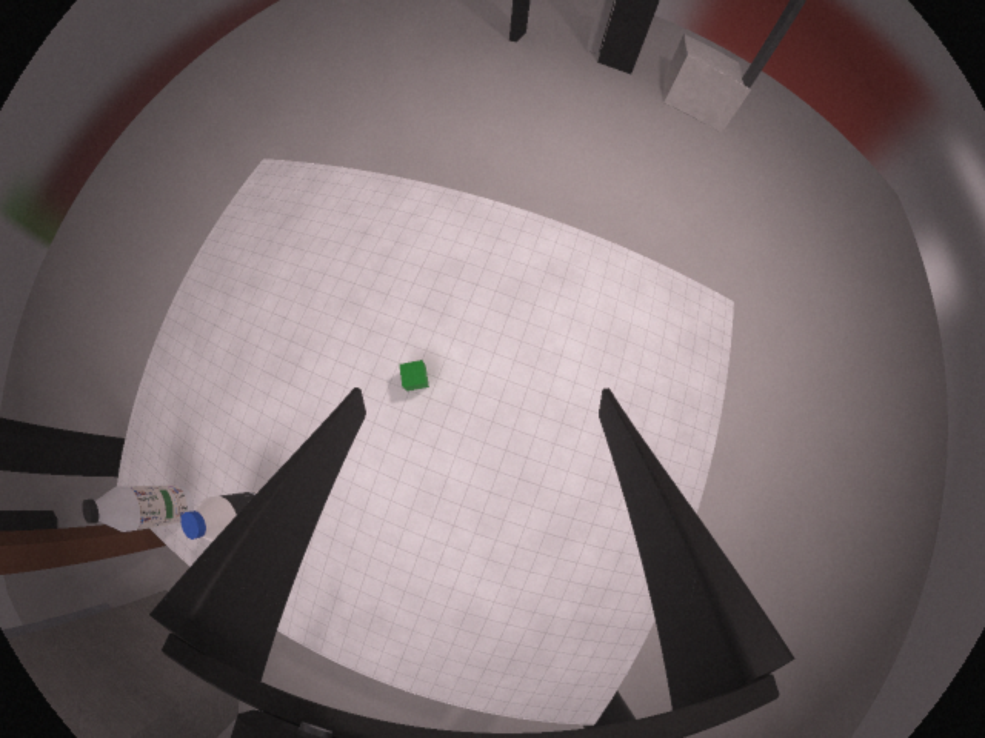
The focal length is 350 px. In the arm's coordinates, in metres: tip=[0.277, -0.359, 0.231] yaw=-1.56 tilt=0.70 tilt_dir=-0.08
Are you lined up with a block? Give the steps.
Block: at (414, 375)
Where the gripper would land if it went straight down: (477, 432)
Error right in the picture: about -0.075 m
Error up in the picture: about 0.063 m
Picture right, in the arm's axes = (cos(yaw), sin(yaw)) = (cos(-1.56), sin(-1.56)) = (0.011, -1.000)
Picture up, in the arm's axes = (-sin(yaw), cos(yaw)) = (1.000, 0.011)
Move = error right * picture right + error up * picture up = -0.075 * (0.011, -1.000) + 0.063 * (1.000, 0.011) = (0.062, 0.076) m
New position = tip + move = (0.277, -0.359) + (0.062, 0.076) = (0.339, -0.283) m
Length of the move = sqrt(0.062^2 + 0.076^2) = 0.098 m
Lined up (within 0.02 m)? 0.098 >= 0.02, so no
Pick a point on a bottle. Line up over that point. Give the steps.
Bottle: at (214, 515)
Where the gripper would land if it went straight down: (477, 432)
Error right in the picture: about -0.288 m
Error up in the picture: about -0.116 m
Picture right, in the arm's axes = (cos(yaw), sin(yaw)) = (cos(-1.56), sin(-1.56)) = (0.011, -1.000)
Picture up, in the arm's axes = (-sin(yaw), cos(yaw)) = (1.000, 0.011)
Move = error right * picture right + error up * picture up = -0.288 * (0.011, -1.000) + (-0.116) * (1.000, 0.011) = (-0.119, 0.287) m
New position = tip + move = (0.277, -0.359) + (-0.119, 0.287) = (0.158, -0.072) m
Length of the move = sqrt((-0.119)^2 + 0.287^2) = 0.311 m
Lined up to begin with (within 0.02 m)? 0.311 >= 0.02, so no
